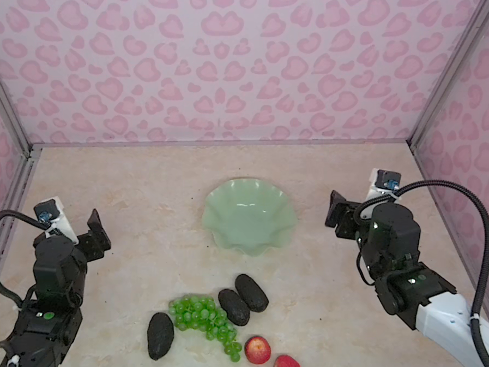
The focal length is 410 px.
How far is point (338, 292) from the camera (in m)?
0.93
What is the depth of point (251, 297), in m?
0.89
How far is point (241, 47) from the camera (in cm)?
103.3
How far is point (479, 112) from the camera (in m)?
1.00
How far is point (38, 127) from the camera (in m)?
1.22
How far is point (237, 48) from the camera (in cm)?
103.3
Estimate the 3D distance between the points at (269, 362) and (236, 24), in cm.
76.1
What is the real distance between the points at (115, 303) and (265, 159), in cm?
58.0
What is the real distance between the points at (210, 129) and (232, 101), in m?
0.12
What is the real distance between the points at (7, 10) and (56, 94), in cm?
24.6
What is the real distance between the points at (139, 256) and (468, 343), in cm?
69.3
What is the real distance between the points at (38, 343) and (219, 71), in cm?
77.8
